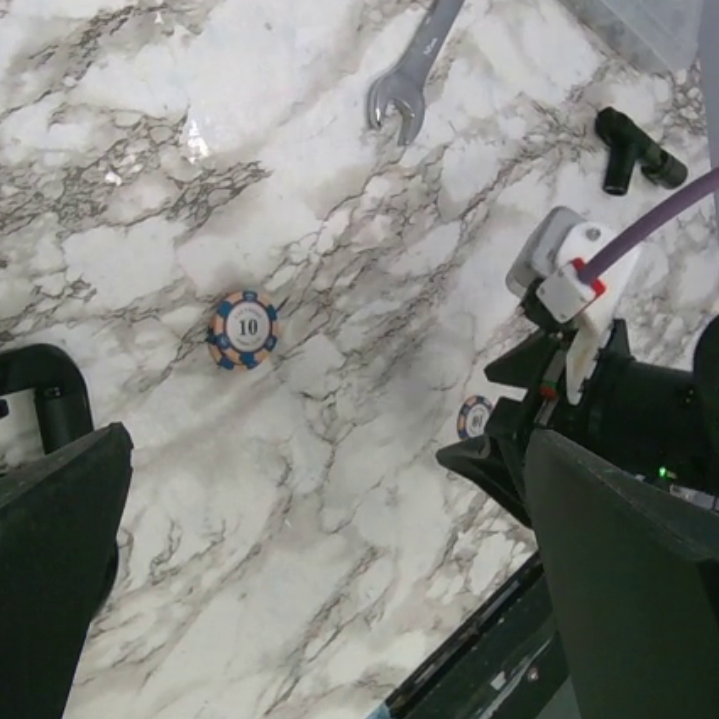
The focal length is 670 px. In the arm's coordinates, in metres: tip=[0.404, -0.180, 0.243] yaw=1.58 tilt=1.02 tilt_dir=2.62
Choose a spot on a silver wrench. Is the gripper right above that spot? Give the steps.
Silver wrench: pixel (401, 88)
Spot straight below the gripper: (67, 388)
Error right in the picture: about 0.216 m
Error up in the picture: about 0.186 m
Picture right, in the arm's axes = (cos(yaw), sin(yaw)) = (cos(1.58), sin(1.58)) = (-0.009, 1.000)
Picture up, in the arm's axes = (-sin(yaw), cos(yaw)) = (-1.000, -0.009)
Move = error right * picture right + error up * picture up = 0.216 * (-0.009, 1.000) + 0.186 * (-1.000, -0.009) = (-0.188, 0.214) m
Goal = tip + move = (0.404, -0.180) + (-0.188, 0.214) = (0.216, 0.034) m
Length of the move = sqrt((-0.188)^2 + 0.214^2) = 0.285 m
Lined up (within 0.02 m)? 0.285 >= 0.02, so no
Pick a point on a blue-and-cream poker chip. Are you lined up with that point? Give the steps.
Blue-and-cream poker chip: pixel (242, 330)
Spot straight below the gripper: (67, 388)
Error right in the picture: about 0.098 m
Error up in the picture: about 0.026 m
Picture right, in the arm's axes = (cos(yaw), sin(yaw)) = (cos(1.58), sin(1.58)) = (-0.009, 1.000)
Picture up, in the arm's axes = (-sin(yaw), cos(yaw)) = (-1.000, -0.009)
Move = error right * picture right + error up * picture up = 0.098 * (-0.009, 1.000) + 0.026 * (-1.000, -0.009) = (-0.027, 0.098) m
Goal = tip + move = (0.404, -0.180) + (-0.027, 0.098) = (0.377, -0.082) m
Length of the move = sqrt((-0.027)^2 + 0.098^2) = 0.102 m
Lined up (within 0.02 m)? 0.102 >= 0.02, so no
